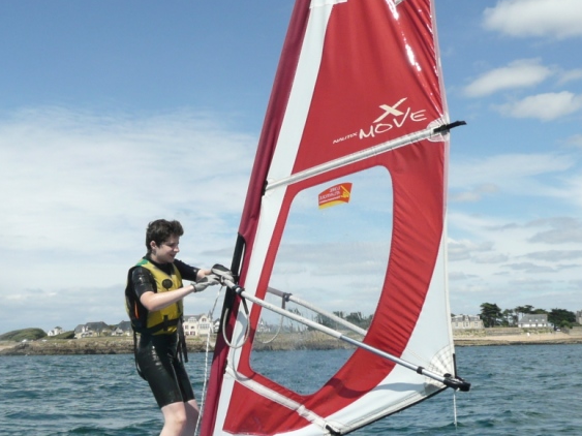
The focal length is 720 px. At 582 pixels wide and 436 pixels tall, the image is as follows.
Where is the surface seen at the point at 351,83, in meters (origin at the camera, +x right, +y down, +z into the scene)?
(0.41, -0.93, 5.15)

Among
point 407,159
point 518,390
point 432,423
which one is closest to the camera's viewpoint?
point 407,159

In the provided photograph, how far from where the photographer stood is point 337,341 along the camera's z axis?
5.38 metres

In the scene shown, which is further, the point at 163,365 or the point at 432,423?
the point at 432,423

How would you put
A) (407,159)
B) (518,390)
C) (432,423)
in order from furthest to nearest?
(518,390) > (432,423) > (407,159)

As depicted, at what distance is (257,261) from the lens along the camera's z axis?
5280 mm

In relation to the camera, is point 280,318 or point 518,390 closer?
point 280,318

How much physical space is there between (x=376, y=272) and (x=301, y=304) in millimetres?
600

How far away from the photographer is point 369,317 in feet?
17.4

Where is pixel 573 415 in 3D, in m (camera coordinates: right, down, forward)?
(4.99, 3.54, 13.09)

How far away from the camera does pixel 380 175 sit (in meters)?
5.15

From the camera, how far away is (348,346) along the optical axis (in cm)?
534

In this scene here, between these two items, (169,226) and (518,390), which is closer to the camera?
(169,226)

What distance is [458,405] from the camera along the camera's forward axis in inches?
616

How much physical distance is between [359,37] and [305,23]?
1.29 feet

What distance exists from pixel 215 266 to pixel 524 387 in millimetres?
17112

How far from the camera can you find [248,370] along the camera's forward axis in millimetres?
5376

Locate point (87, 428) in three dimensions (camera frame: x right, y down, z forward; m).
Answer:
(-3.43, 3.55, 11.67)

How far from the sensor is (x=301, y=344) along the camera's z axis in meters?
5.42

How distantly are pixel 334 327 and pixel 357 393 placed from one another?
1.78 feet

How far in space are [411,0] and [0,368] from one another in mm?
43195

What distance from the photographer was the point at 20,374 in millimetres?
33505

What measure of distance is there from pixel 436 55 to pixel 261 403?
279 centimetres
